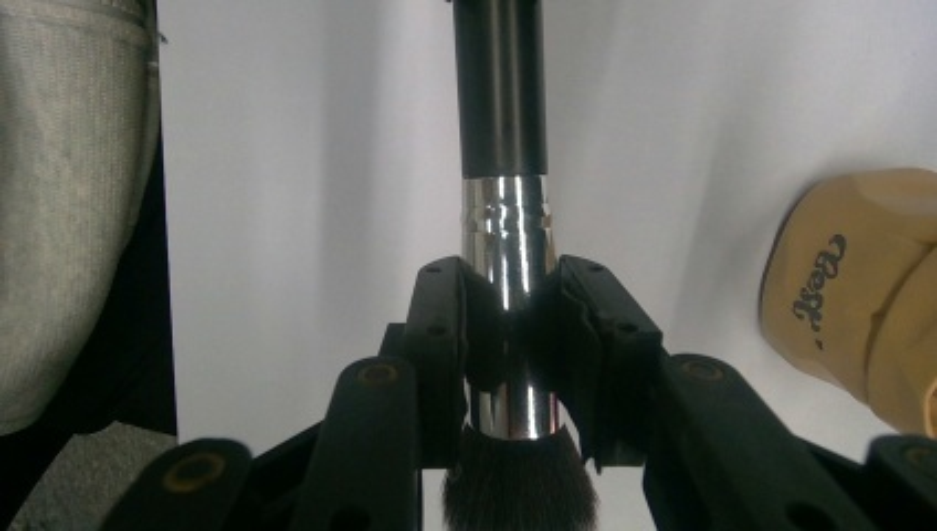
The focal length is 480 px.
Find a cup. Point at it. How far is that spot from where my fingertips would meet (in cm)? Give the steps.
Where the fingertips would meet: pixel (505, 293), depth ≈ 11.2 cm
Cup: pixel (851, 290), depth ≈ 15.5 cm
Ahead = object depth - fingertip depth = 15.5 - 11.2 = 4.3 cm
Right of the fingertips ≈ 11.6 cm
Down from the fingertips ≈ 0.2 cm
Total distance = √(ahead² + right² + down²) = √(4.3² + 11.6² + 0.2²) = 12.4 cm
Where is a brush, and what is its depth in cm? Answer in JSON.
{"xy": [502, 133], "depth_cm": 8.1}
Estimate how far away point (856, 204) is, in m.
0.163
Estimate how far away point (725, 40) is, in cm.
17.5
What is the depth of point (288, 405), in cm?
20.9
